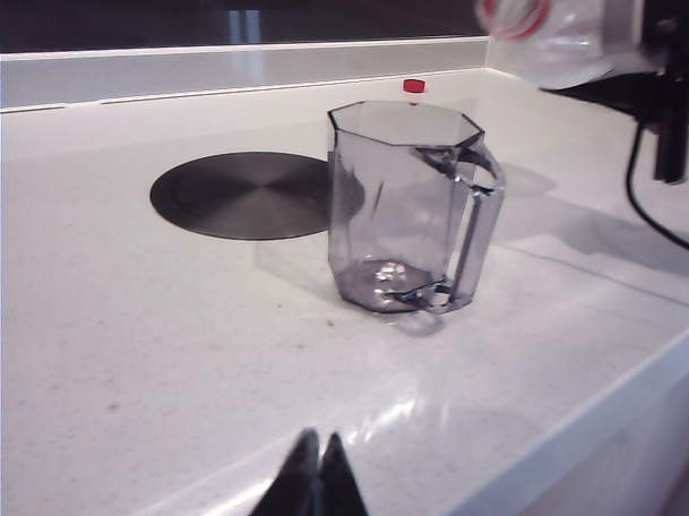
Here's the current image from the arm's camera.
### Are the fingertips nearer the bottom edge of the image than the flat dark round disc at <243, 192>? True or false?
true

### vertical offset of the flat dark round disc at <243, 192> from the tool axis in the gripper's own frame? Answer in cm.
8.2 cm down

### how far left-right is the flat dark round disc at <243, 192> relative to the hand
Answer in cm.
9.6 cm to the left

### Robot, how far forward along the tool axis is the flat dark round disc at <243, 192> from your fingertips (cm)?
about 31.3 cm

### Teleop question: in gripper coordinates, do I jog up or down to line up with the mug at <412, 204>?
down

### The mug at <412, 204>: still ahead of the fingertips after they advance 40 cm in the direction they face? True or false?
false

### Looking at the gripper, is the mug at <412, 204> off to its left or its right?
right

